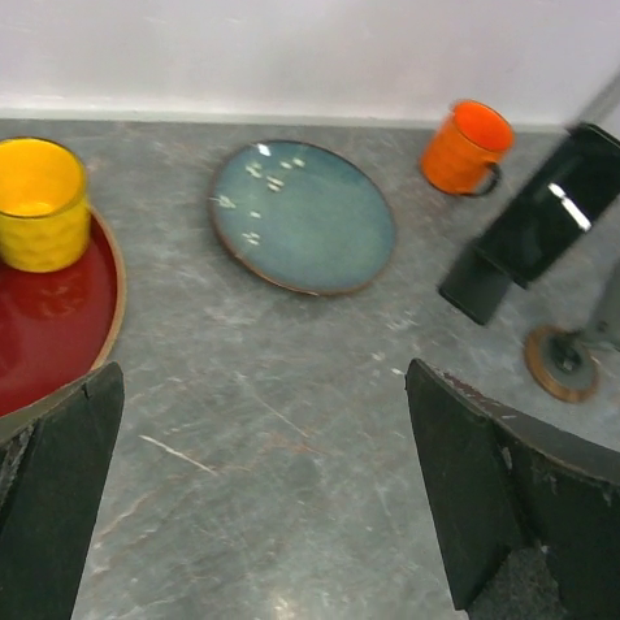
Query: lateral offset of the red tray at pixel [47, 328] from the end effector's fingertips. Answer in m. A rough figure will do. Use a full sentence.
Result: To be in line with the red tray at pixel [47, 328], the fingertips should slide 0.19 meters to the left.
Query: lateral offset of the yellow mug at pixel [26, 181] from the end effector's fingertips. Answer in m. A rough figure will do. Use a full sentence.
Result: To be in line with the yellow mug at pixel [26, 181], the fingertips should slide 0.21 meters to the left.
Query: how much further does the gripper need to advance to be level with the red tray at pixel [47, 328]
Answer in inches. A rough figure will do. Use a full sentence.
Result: The remaining forward travel before the fingers are even with the red tray at pixel [47, 328] is 7 inches.
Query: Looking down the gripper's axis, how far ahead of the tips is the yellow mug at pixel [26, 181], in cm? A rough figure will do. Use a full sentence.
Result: Ignoring sideways offset, the yellow mug at pixel [26, 181] is ahead of the fingertips along the gripper's pointing direction by 29 centimeters.
